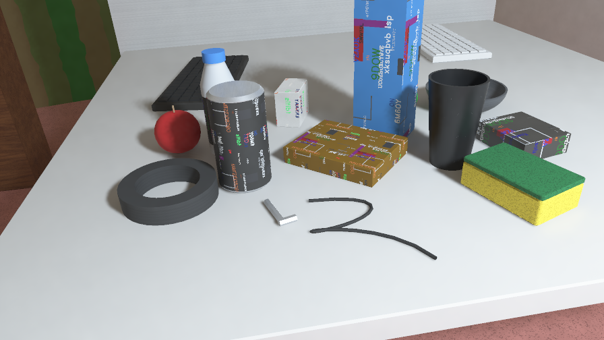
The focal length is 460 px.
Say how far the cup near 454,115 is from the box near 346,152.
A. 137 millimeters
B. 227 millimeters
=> A
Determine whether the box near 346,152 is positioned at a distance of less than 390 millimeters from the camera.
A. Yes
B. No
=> B
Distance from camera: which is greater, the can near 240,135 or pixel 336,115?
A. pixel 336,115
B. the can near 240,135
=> A
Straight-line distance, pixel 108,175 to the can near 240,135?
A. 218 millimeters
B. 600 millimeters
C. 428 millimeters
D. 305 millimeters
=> A
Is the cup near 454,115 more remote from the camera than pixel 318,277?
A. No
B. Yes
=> B
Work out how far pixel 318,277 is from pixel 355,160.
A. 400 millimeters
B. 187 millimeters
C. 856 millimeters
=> B
